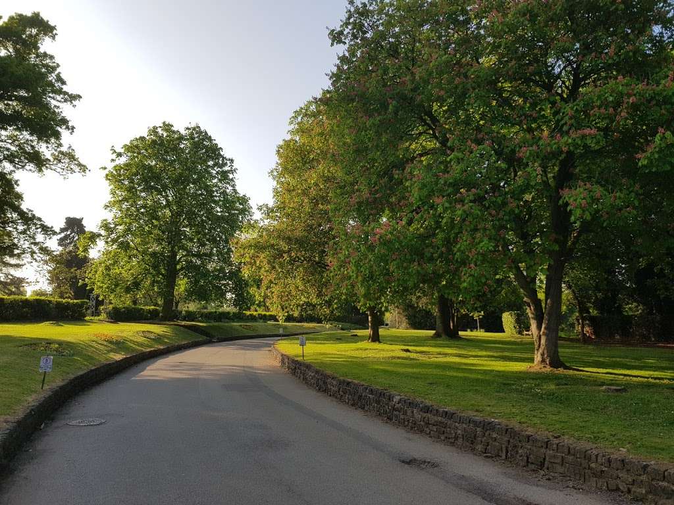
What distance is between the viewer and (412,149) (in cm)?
1606

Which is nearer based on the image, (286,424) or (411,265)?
(286,424)

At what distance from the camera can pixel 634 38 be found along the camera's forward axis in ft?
36.8

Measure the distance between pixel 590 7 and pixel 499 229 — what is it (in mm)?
6243

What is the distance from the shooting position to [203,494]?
208 inches

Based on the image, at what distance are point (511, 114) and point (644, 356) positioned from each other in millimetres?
16544

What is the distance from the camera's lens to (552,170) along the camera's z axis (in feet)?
47.2

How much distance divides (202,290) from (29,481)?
31339mm

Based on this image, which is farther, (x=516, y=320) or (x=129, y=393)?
(x=516, y=320)

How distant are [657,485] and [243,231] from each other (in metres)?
27.5

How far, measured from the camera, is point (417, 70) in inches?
517

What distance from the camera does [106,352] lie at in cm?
1872

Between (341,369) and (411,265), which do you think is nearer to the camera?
(411,265)

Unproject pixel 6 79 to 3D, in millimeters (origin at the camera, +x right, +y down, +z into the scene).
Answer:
(-14936, -7832, 20109)

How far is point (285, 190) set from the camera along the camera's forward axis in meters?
28.7

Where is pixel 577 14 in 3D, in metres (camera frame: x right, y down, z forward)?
(6.47, -6.41, 11.97)

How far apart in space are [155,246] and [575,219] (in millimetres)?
33853

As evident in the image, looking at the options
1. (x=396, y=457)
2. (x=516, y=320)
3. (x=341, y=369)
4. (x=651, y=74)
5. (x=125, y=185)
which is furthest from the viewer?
(x=516, y=320)

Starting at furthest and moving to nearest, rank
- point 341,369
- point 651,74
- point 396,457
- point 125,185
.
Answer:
point 125,185 → point 341,369 → point 651,74 → point 396,457

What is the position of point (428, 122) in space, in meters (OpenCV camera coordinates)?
(3.16, -4.50, 15.41)

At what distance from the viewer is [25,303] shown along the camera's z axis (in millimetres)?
33219

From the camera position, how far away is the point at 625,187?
1077cm

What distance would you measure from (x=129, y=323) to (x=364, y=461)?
36.1 metres
